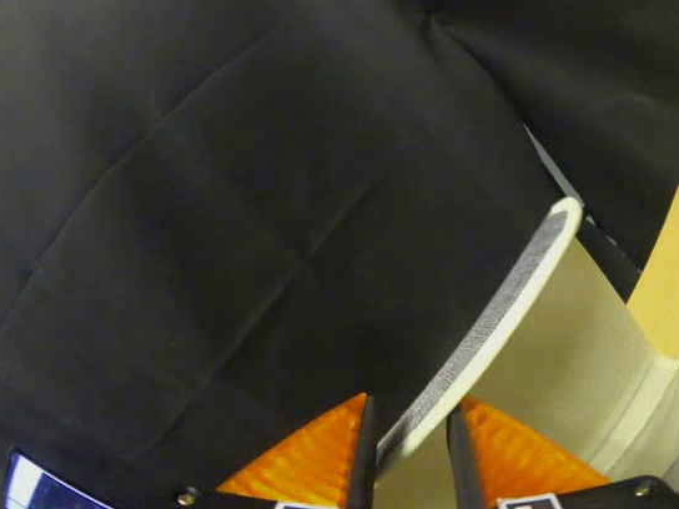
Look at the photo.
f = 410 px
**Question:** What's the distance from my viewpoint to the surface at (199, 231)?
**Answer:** 0.691 m or so.

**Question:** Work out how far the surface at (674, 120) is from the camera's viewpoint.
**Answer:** Close to 0.471 m.

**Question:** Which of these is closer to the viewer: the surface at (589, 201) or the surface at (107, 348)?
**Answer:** The surface at (107, 348), I think.

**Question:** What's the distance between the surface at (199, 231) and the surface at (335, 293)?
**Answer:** The distance is about 0.279 m.

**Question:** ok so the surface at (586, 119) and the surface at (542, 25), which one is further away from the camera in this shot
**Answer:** The farther one is the surface at (586, 119).

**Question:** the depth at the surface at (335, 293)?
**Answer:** It's 0.758 m away.

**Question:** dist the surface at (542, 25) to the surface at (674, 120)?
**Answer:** I'd say 0.298 m.

